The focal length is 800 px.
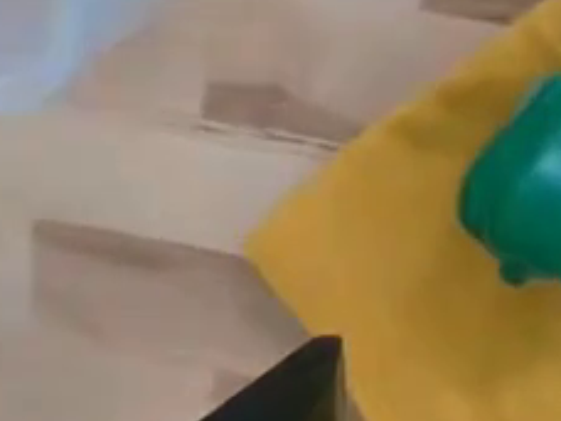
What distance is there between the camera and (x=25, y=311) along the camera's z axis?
11.89 inches

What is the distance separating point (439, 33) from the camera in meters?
0.239

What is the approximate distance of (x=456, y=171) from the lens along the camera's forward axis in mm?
242

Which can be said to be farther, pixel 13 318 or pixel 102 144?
pixel 13 318

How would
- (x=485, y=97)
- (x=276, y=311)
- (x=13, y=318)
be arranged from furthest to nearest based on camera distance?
(x=13, y=318) > (x=276, y=311) > (x=485, y=97)

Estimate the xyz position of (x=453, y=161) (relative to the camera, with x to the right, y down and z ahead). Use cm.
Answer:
(5.4, -1.5, 24.1)

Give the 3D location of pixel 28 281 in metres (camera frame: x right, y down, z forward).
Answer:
(-0.087, 0.025, 0.298)

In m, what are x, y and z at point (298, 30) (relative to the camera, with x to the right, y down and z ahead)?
(0.007, -0.055, 0.250)

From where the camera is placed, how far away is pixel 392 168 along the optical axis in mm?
247

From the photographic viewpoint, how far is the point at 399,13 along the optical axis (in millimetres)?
240

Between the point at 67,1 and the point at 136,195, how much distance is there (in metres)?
0.111

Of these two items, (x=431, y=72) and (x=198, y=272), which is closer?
(x=431, y=72)

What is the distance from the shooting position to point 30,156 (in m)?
0.285

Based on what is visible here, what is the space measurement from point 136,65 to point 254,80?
0.039 metres

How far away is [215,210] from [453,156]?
83 millimetres

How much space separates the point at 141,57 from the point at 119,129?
0.025 meters

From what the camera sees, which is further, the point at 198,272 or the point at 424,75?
the point at 198,272

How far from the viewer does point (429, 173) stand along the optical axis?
0.244 meters

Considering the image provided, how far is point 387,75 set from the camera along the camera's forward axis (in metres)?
0.246

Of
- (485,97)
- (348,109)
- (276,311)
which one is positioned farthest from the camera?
(276,311)

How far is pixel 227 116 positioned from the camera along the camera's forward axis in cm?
26.3

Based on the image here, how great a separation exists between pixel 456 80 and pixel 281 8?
0.058 metres

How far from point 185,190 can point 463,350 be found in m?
0.106
